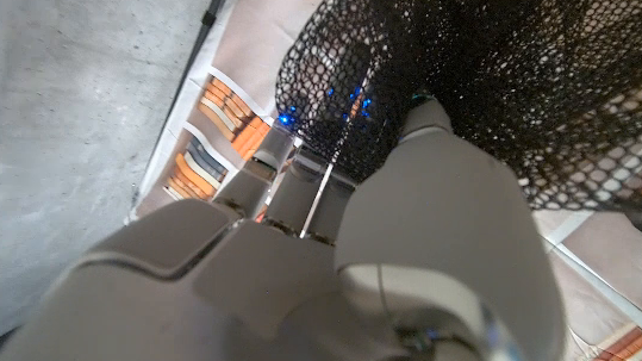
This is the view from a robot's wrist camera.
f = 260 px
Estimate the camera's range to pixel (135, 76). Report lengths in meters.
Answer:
~0.655m
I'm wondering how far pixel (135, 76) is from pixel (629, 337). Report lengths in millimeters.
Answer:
~1069mm
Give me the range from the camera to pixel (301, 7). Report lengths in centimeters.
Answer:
~48.1cm
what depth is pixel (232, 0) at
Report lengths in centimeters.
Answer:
~52.2cm
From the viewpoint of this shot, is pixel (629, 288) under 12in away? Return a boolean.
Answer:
false
